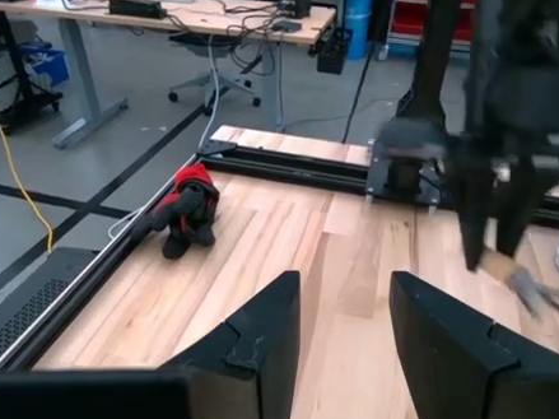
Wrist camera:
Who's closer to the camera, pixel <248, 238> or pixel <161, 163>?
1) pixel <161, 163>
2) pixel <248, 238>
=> 2)
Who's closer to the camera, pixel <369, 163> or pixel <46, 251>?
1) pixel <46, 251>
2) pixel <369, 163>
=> 2)
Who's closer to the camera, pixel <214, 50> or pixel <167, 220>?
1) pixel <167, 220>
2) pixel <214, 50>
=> 1)
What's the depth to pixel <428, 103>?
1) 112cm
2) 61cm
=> 2)
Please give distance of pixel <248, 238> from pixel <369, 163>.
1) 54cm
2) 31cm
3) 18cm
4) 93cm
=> 2)
